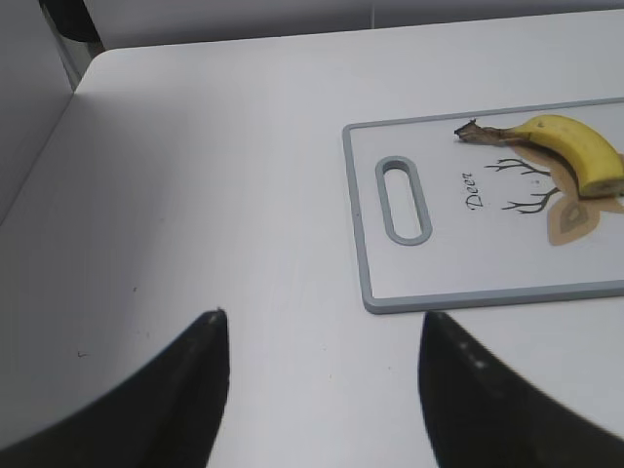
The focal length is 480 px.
[request] In this image, is point [596, 367] over 0.16 metres away from the camera?
[reply] Yes
[request] Camera-to-point [474, 393] range?
[reply] 0.083 metres
[request] Distance from camera to point [212, 184]: does it exceed 0.33 metres?
[reply] Yes
[request] What's the camera depth reading for point [602, 205]?
[reply] 0.421 metres
[request] Tell me if point [26, 246] is beyond 0.3 metres from the camera.
[reply] Yes
[request] What distance is point [214, 284] from the camera at?
[reply] 0.409 metres
[request] Is point [515, 245] out past 0.7 metres from the camera?
[reply] No
